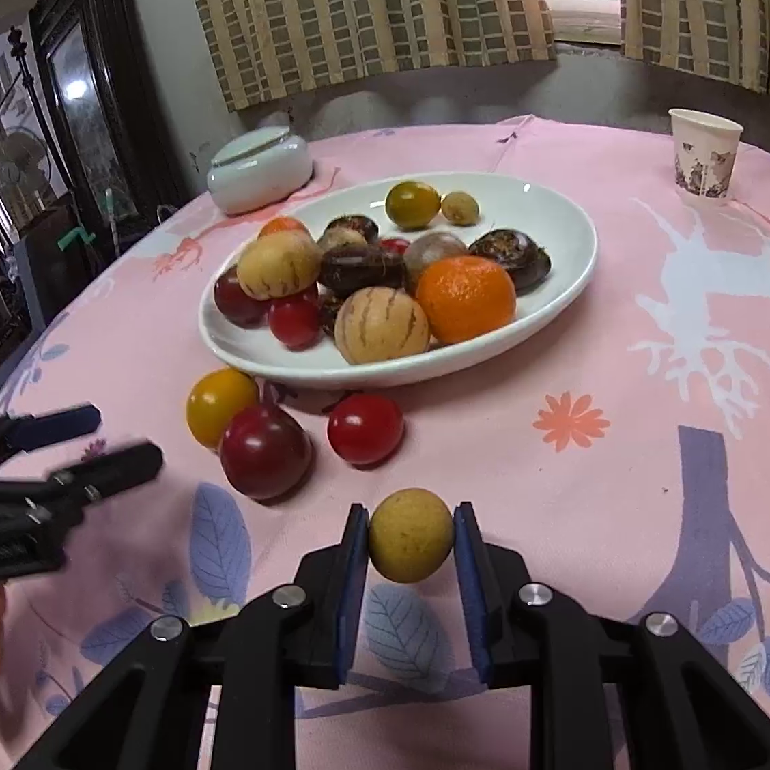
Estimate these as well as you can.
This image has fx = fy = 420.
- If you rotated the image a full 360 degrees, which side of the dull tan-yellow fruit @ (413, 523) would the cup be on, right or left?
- Right.
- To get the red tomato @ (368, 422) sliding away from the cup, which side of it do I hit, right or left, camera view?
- Right.
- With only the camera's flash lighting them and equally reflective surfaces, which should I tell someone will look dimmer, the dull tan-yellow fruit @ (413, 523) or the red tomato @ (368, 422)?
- The red tomato.
